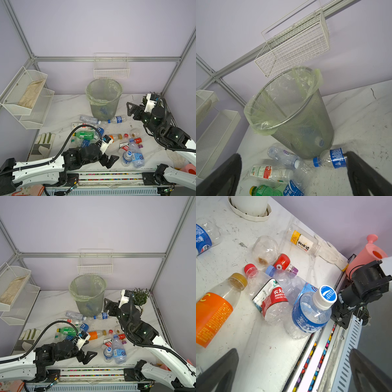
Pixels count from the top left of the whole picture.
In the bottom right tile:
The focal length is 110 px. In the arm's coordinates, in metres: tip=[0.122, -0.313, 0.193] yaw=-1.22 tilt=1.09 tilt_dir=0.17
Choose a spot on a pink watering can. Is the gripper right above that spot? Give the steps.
Pink watering can: pixel (366, 253)
Where the gripper would land: (266, 365)
Error right in the image ≈ 0.300 m
Error up in the image ≈ 0.319 m
Image right, in the arm's axes = (cos(yaw), sin(yaw)) = (cos(-1.22), sin(-1.22)) = (0.344, -0.939)
Image up, in the arm's axes = (-sin(yaw), cos(yaw)) = (0.939, 0.344)
Move = error right × image right + error up × image up = 0.300 × (0.344, -0.939) + 0.319 × (0.939, 0.344) = (0.403, -0.172) m
Goal = tip + move = (0.122, -0.313) + (0.403, -0.172) = (0.525, -0.485) m
Distance to move = √(0.403² + (-0.172)²) = 0.438 m
Lined up (within 0.02 m)? 0.438 ≥ 0.02, so no
